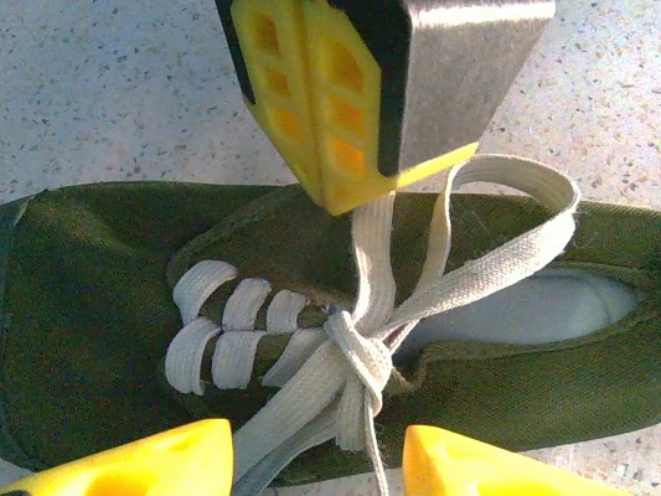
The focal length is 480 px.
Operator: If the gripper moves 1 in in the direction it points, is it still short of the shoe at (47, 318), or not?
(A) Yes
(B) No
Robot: A
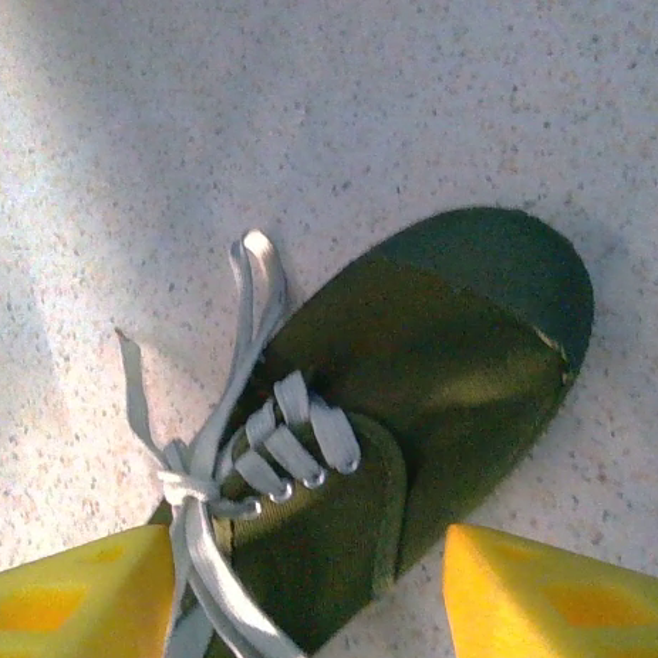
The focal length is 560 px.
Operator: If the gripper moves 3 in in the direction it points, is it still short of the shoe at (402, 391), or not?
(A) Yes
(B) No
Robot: A
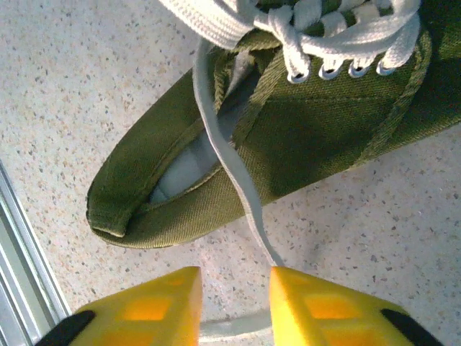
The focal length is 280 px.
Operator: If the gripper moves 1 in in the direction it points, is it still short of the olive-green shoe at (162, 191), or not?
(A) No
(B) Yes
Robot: B
